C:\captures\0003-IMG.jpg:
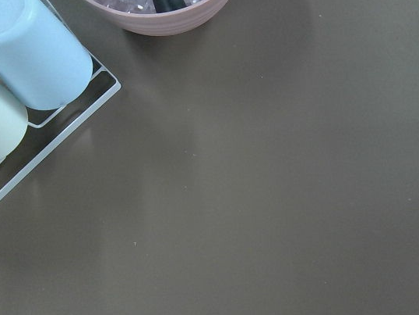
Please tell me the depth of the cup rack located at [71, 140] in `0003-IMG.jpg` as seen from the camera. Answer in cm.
39.9

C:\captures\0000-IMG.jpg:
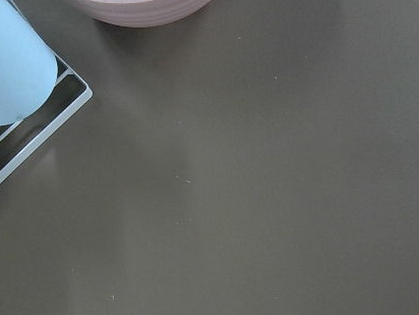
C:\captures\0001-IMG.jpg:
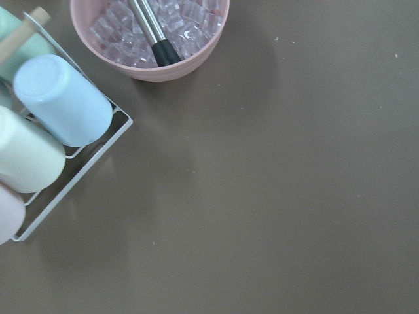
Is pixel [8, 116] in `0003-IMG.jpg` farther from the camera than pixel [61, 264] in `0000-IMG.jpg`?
No

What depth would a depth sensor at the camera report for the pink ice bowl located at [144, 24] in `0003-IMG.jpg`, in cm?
33.9

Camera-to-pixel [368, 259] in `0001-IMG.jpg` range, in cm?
39.6

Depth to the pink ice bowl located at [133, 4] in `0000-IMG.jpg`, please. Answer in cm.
33.0

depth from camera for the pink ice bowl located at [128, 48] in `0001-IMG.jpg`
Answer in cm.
41.3

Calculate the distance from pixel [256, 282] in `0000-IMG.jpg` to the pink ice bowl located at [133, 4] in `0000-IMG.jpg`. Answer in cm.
22.6

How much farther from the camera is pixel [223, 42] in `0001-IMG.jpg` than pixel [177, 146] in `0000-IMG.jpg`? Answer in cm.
7.0

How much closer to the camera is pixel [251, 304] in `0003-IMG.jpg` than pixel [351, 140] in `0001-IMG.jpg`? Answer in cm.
7.3

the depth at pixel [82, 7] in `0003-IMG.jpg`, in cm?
43.2

